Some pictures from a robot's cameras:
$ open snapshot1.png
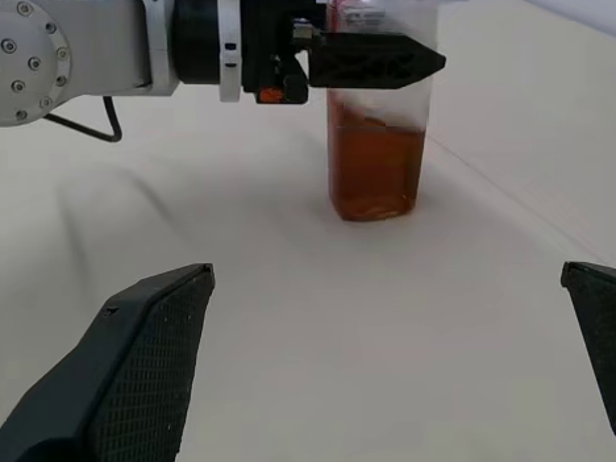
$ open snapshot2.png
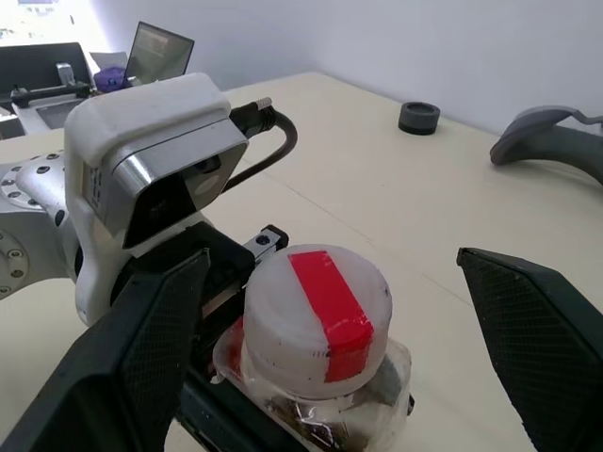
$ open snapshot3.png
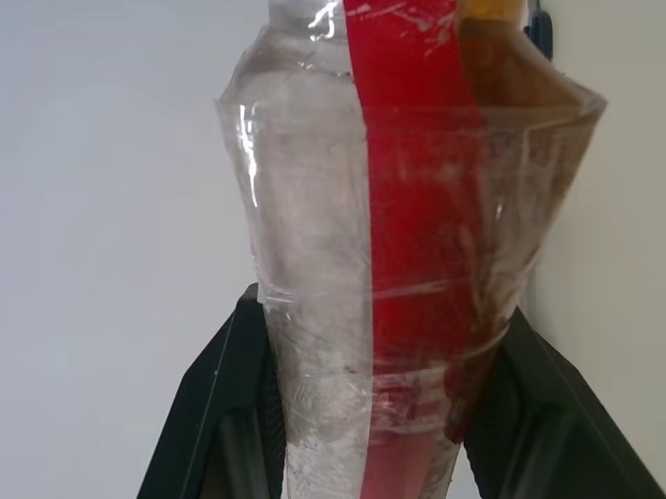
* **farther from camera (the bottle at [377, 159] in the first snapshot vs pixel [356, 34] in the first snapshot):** bottle at [377, 159] in the first snapshot
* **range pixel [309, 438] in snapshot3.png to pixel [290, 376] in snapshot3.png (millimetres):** 14
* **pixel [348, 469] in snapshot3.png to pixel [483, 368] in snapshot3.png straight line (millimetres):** 30
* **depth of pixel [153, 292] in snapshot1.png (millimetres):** 81
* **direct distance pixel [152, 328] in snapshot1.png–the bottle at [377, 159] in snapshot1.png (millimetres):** 257
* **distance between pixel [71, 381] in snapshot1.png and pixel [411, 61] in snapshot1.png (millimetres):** 249
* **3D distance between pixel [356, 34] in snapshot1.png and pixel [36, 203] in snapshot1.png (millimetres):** 256
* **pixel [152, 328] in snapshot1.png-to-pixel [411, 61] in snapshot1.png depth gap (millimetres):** 198
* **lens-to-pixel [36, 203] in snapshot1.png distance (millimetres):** 376
